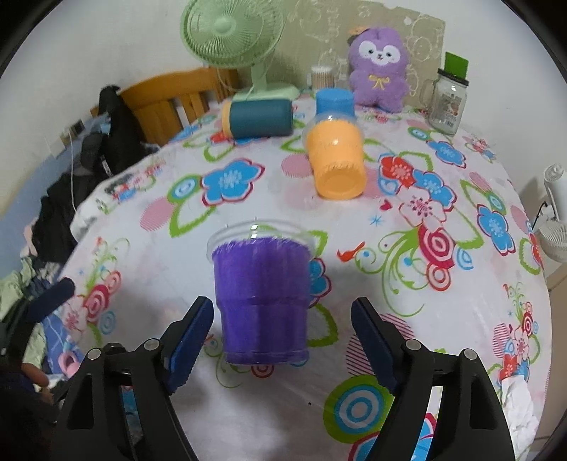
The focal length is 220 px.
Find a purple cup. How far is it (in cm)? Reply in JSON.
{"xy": [262, 282], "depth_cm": 11.6}
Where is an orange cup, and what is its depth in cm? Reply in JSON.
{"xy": [333, 141], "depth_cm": 20.0}
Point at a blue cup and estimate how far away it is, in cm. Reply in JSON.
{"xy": [331, 100], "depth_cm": 22.8}
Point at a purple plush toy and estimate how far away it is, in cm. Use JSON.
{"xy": [372, 69], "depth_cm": 31.9}
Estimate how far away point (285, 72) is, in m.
0.471
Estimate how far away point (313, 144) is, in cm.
21.5
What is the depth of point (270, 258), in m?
0.119
